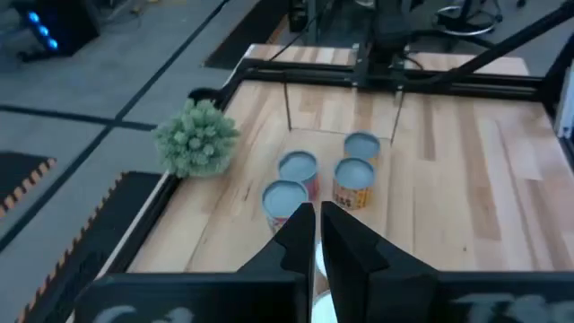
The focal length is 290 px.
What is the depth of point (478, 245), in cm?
45.4
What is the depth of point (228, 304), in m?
0.036
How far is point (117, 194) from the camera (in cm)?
169.7
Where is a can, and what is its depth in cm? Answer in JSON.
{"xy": [353, 179], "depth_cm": 43.8}
